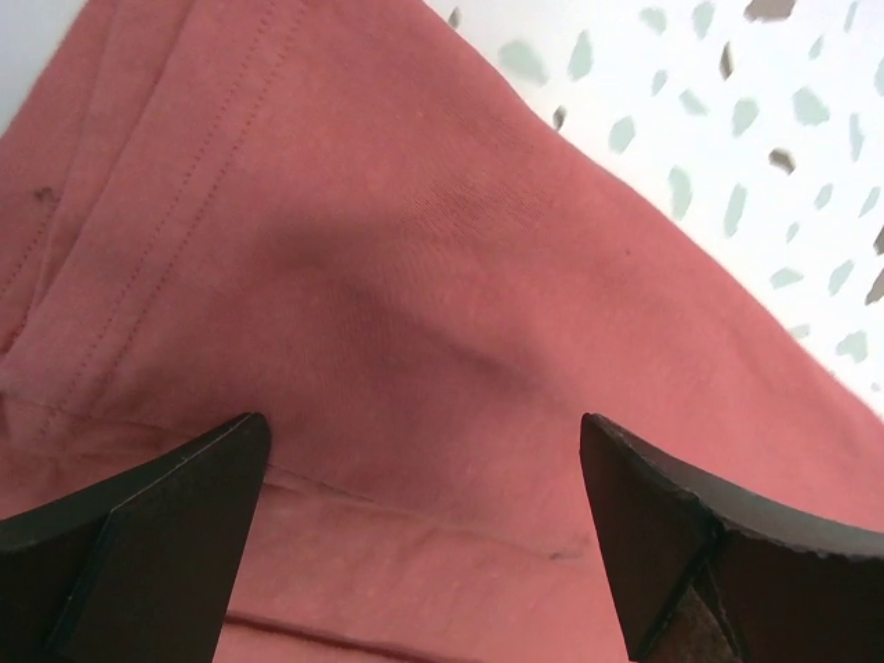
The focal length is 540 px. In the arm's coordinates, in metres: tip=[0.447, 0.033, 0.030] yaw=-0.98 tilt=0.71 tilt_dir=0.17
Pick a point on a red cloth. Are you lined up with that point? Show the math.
Red cloth: pixel (290, 210)
Where the gripper would land if lowered vertically: (406, 407)
Gap right in the picture ≈ -0.031 m
Gap up in the picture ≈ 0.057 m
Picture right, in the arm's axes = (cos(yaw), sin(yaw)) = (cos(-0.98), sin(-0.98)) = (0.557, -0.830)
Picture up, in the arm's axes = (-sin(yaw), cos(yaw)) = (0.830, 0.557)
Move = gap right × picture right + gap up × picture up = -0.031 × (0.557, -0.830) + 0.057 × (0.830, 0.557) = (0.030, 0.057) m
Goal = tip + move = (0.447, 0.033) + (0.030, 0.057) = (0.477, 0.090) m
Length of the move = √(0.030² + 0.057²) = 0.064 m
Lined up (within 0.02 m)? 0.064 ≥ 0.02, so no
